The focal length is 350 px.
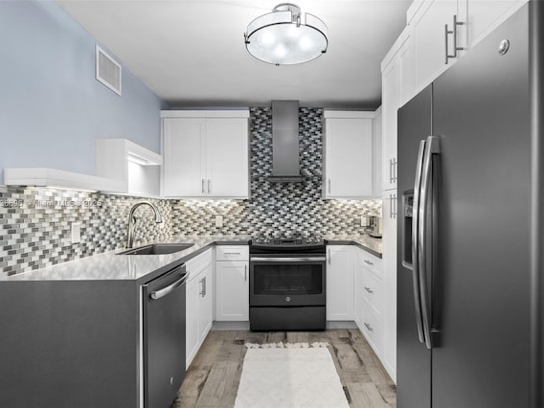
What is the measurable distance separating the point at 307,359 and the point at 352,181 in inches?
76.3

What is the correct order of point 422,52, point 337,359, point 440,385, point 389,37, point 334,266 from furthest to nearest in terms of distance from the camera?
1. point 334,266
2. point 337,359
3. point 389,37
4. point 422,52
5. point 440,385

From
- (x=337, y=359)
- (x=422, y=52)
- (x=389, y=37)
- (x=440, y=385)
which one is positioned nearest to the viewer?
(x=440, y=385)

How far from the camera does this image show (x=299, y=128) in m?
4.22

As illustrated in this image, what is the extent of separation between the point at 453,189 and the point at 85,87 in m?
2.35

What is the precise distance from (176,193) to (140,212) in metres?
0.59

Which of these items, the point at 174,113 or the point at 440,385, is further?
the point at 174,113

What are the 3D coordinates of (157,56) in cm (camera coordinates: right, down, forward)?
(-90, -117, 283)

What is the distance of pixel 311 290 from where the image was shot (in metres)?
3.60

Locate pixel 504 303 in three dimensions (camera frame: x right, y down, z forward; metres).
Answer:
(0.55, 0.24, 0.82)

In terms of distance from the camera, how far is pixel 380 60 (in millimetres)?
2827

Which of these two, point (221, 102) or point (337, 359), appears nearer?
point (337, 359)

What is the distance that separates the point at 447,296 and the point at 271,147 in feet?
11.2

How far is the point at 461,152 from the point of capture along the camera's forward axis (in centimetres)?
100

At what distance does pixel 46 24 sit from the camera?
2038mm

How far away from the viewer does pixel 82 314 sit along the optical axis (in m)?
1.68

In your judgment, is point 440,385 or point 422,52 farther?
point 422,52

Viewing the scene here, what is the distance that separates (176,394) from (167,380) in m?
0.30

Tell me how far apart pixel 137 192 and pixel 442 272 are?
2915 mm

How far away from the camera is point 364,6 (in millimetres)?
2051

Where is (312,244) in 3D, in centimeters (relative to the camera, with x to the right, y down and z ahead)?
(42, 42, 360)

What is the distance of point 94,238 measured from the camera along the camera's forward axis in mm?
2564

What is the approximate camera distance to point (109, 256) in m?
2.52
